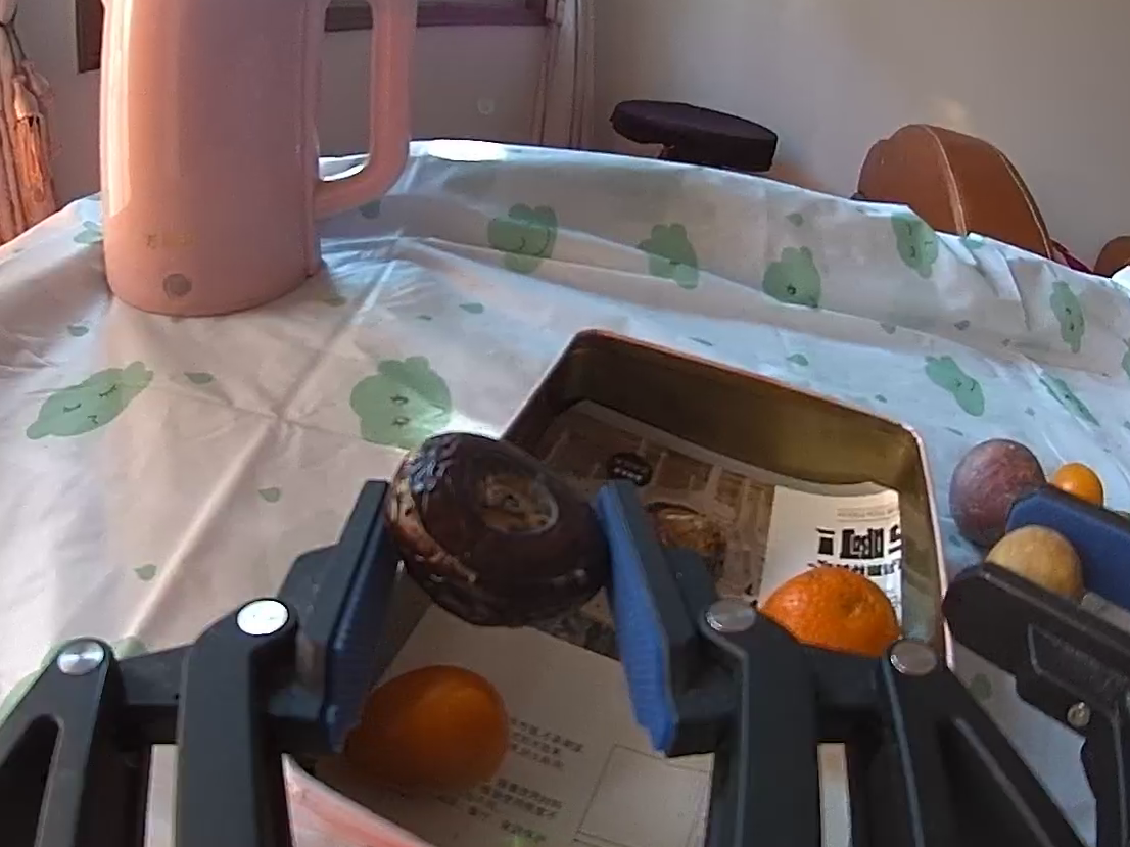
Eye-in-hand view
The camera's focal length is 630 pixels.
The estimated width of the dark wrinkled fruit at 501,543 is 4.0 cm.
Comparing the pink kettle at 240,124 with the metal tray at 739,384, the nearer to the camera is the metal tray.
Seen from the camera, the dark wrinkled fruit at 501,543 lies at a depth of 9.8 cm.
